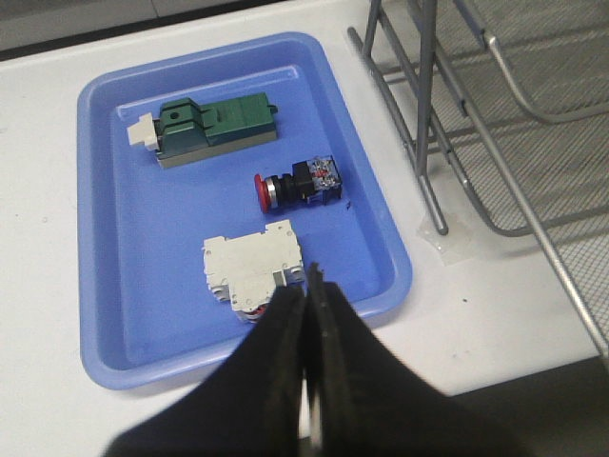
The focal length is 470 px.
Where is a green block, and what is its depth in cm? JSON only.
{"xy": [214, 128], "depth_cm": 44.8}
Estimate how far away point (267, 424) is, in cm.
6.1
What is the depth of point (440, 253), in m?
0.406
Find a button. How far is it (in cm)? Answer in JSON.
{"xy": [296, 183], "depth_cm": 41.0}
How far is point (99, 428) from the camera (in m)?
0.355
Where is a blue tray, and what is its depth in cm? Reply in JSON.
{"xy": [124, 334], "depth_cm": 38.5}
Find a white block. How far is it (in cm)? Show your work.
Location: (253, 271)
Endpoints: (207, 285), (302, 261)
Apparent span = √((302 - 207)² + (285 - 261)²) = 98 px
Actual span ≈ 7.7 cm
Distance from the camera = focal length · actual span / apparent span = 470 · 7.7 / 98 = 36.9 cm
